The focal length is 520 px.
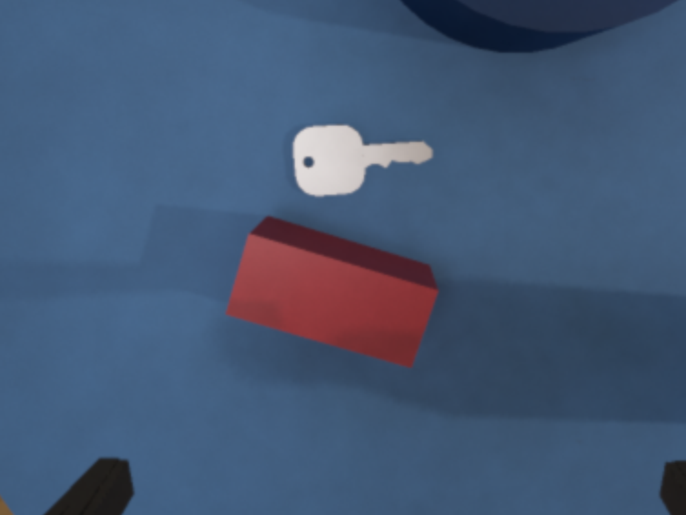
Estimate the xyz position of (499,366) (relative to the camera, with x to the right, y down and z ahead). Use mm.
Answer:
(59, 39, 194)

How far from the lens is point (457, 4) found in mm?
119

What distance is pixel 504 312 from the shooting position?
0.615 feet

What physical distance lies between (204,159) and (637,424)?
188 mm

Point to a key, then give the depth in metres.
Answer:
(344, 159), 0.173 metres

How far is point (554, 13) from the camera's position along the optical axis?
0.114 m

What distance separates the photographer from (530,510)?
210 mm

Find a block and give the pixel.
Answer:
(333, 292)

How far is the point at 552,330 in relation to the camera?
188mm

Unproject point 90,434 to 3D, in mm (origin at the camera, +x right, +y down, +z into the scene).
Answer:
(-92, 63, 212)

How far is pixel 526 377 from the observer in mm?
194

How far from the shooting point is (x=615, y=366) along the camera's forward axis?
190 mm

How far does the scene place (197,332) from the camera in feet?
0.649
